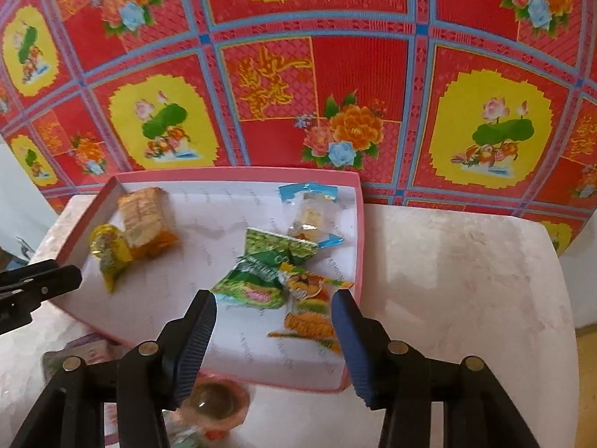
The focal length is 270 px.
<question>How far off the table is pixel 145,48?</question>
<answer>About 160 mm.</answer>
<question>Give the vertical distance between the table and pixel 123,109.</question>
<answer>About 109 mm.</answer>
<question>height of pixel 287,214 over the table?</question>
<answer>About 0 mm.</answer>
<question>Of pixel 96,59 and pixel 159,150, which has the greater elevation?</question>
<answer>Pixel 96,59.</answer>
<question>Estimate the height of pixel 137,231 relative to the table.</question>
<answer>About 23 mm.</answer>
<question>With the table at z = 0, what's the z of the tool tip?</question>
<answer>About 60 mm.</answer>
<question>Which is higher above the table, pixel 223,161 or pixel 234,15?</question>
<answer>Pixel 234,15.</answer>
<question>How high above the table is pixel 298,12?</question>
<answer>About 163 mm.</answer>
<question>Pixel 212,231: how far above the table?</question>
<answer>About 0 mm.</answer>
